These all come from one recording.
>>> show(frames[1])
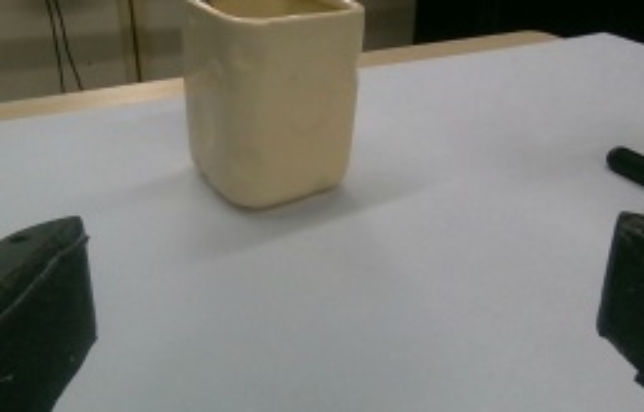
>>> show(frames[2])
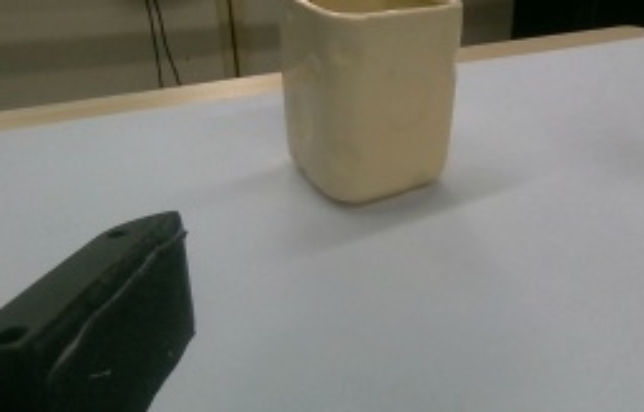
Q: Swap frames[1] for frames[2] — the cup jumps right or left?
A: right
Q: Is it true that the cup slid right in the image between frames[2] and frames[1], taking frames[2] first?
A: no
